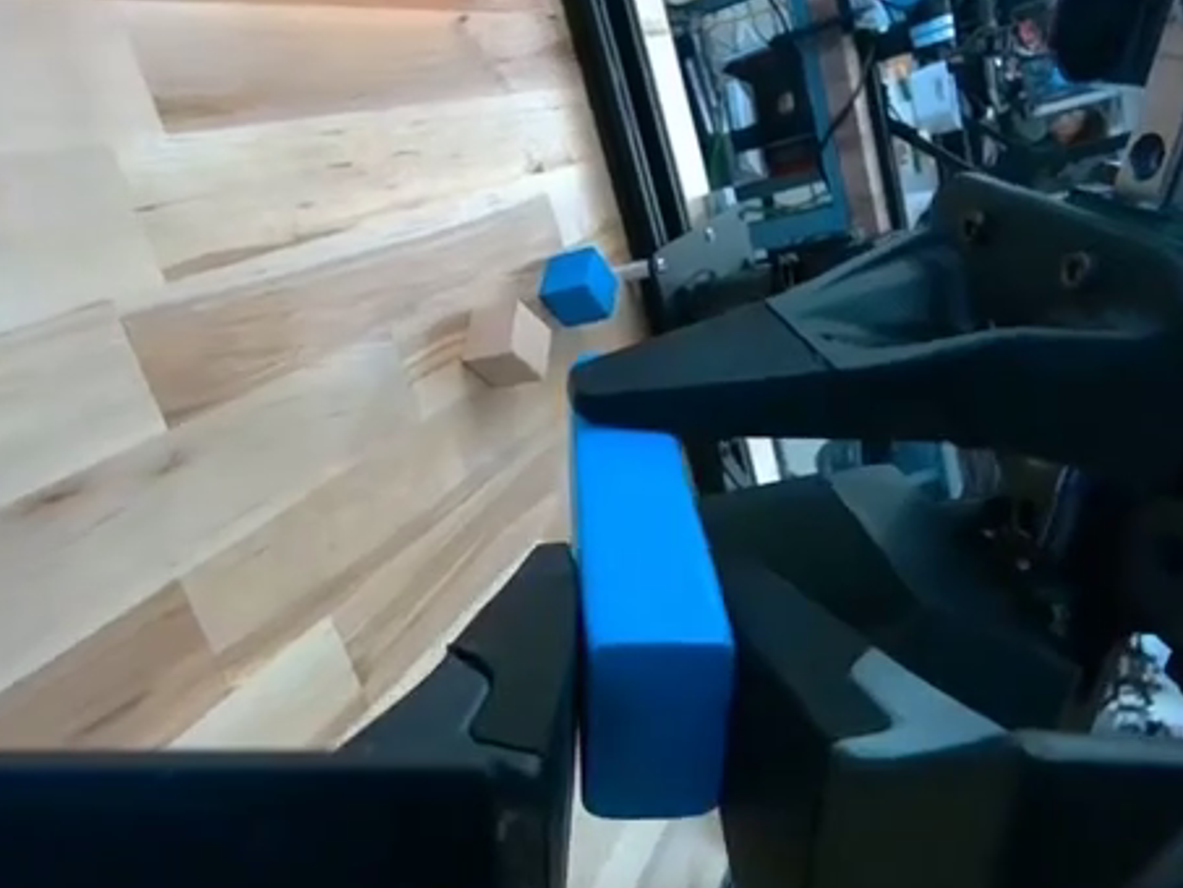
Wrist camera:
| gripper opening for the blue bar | 14 millimetres. |
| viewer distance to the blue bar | 82 millimetres. |
